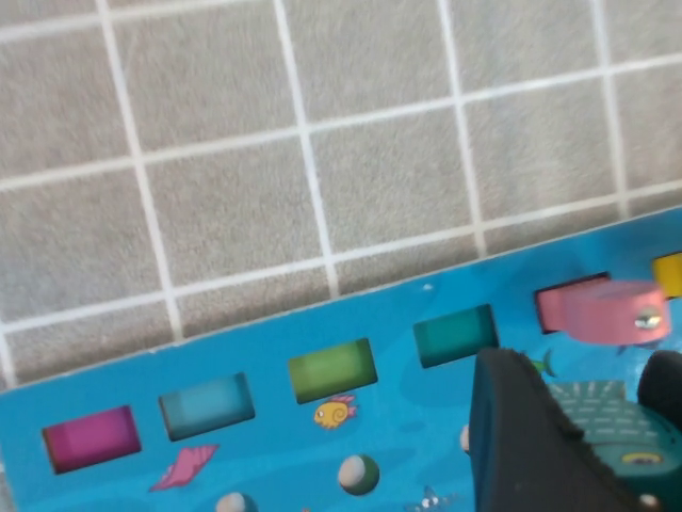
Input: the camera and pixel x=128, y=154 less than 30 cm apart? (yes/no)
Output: Yes.
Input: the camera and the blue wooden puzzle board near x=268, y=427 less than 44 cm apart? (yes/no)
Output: Yes.
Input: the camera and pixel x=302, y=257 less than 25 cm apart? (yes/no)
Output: Yes.
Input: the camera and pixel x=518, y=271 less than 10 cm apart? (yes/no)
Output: No.
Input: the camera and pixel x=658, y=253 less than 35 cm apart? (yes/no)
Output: Yes.
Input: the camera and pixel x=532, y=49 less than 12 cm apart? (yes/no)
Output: No.
